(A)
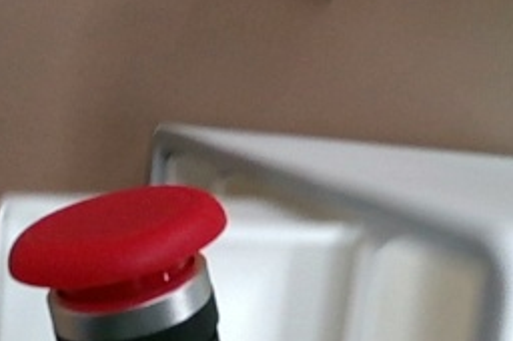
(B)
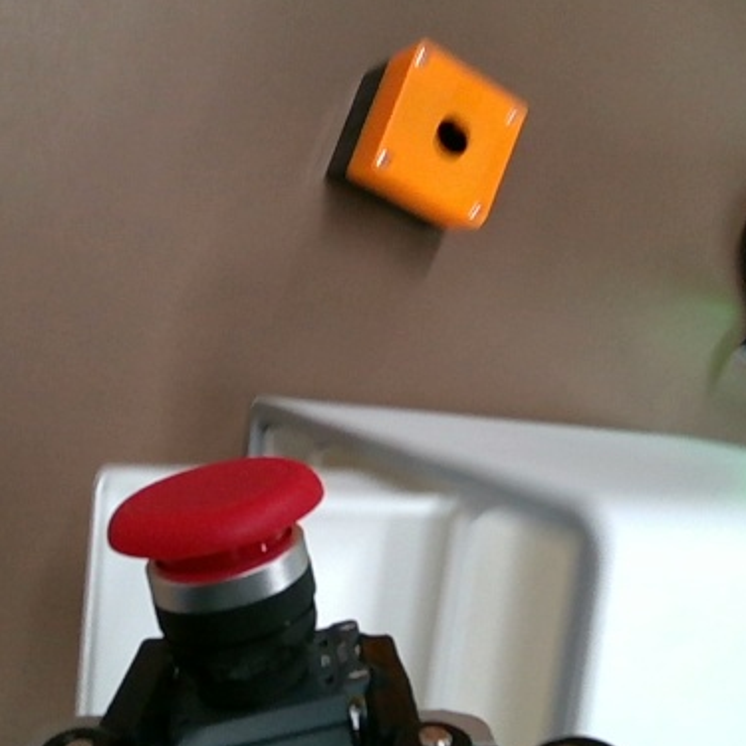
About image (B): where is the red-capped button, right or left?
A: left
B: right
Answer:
A: left
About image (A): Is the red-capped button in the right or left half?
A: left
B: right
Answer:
A: left
